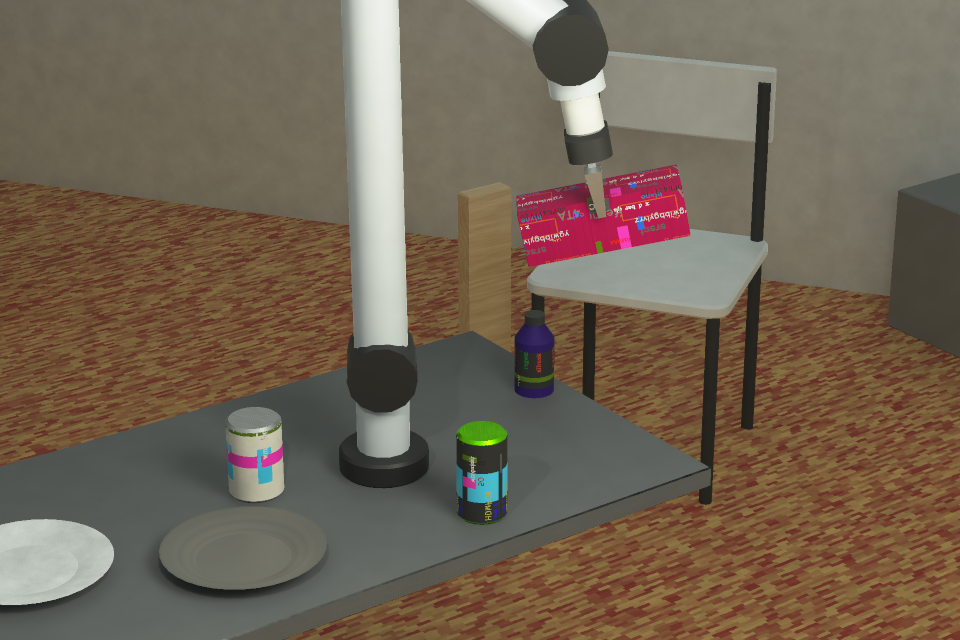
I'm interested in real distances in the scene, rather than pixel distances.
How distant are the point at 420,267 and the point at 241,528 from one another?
120.04 inches

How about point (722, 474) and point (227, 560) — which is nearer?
point (227, 560)

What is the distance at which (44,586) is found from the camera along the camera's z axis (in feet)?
8.669

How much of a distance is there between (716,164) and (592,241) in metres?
2.894

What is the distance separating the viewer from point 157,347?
531.2 centimetres

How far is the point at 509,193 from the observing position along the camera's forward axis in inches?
184.08

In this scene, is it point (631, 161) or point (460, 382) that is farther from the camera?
point (631, 161)

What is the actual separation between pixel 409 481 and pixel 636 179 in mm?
509

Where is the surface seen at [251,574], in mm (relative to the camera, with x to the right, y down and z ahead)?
(-285, 317, 2667)

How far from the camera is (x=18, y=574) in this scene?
2.669 m

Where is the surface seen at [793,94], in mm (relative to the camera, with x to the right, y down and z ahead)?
(801, -576, 5475)

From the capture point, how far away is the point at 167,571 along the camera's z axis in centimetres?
268.3

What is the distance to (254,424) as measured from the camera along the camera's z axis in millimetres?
2813

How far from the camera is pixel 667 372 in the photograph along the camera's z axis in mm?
5169

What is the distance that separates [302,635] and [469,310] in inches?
37.03

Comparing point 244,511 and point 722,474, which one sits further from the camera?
point 722,474

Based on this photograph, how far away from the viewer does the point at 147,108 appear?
20.208ft

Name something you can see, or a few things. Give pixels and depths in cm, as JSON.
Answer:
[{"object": "bottle", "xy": [534, 357], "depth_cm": 310.9}, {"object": "can", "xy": [254, 454], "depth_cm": 281.2}]
